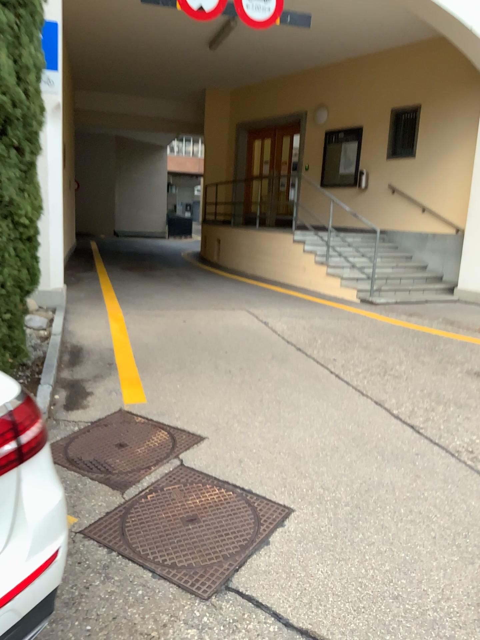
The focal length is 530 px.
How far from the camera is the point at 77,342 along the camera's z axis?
4668 mm

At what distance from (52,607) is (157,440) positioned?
133cm

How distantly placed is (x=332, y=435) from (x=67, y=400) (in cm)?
179

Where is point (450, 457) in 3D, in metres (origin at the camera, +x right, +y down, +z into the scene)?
(1.24, 0.85, 3.13)

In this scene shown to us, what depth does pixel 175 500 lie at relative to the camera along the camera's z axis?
2.57 metres

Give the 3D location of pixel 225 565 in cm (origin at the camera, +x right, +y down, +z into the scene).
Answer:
(-6, 101, 214)

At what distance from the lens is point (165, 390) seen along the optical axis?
3.91m

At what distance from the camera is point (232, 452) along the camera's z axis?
3068 mm

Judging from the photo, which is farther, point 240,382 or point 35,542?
point 240,382

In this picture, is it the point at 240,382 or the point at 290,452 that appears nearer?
the point at 290,452

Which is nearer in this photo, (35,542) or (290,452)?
(35,542)

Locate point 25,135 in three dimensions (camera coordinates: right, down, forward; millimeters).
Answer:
(-1215, -1010, 3029)

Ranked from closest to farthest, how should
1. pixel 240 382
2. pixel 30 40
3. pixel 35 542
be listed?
1. pixel 35 542
2. pixel 30 40
3. pixel 240 382

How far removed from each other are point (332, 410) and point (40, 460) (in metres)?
2.62

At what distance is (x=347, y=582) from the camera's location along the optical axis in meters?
2.08

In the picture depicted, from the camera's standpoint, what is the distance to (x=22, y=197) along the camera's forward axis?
3.14m

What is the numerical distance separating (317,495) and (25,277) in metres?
2.15

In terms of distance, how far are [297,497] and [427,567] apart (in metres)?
0.68

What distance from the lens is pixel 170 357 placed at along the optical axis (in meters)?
4.58

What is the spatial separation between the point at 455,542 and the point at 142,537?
1.37 m

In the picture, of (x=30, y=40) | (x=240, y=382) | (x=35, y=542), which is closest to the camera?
(x=35, y=542)

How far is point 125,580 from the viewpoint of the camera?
6.78 feet

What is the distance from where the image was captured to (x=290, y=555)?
7.31ft
